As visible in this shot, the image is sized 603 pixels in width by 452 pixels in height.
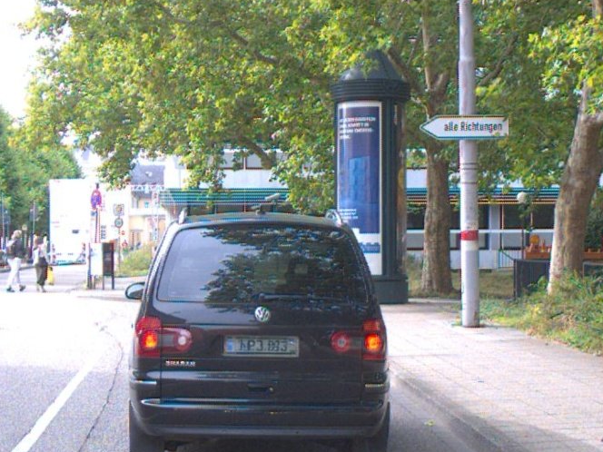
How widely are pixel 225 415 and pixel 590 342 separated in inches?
406

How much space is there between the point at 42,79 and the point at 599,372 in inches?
1547

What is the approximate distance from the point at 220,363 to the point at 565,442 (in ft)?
9.73

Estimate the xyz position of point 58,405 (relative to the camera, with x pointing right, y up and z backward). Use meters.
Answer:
(-2.29, -1.61, -13.73)

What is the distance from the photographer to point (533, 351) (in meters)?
18.1

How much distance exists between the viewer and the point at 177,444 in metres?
8.92

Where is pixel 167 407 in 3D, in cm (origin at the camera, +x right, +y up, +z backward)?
(-83, -106, -899)

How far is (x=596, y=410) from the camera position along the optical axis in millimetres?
12253

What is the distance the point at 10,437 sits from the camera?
37.8 ft

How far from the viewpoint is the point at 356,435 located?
893 centimetres

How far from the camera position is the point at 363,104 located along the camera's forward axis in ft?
99.0

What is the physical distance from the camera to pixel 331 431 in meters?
8.89

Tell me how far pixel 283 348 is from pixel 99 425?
3.90 meters

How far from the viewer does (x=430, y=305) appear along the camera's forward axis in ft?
95.4

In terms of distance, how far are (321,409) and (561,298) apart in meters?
13.2

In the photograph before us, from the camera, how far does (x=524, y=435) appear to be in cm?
1110

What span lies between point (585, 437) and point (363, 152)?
19.6 metres

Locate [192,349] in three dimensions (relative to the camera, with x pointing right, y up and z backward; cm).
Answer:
(-67, -72, -895)
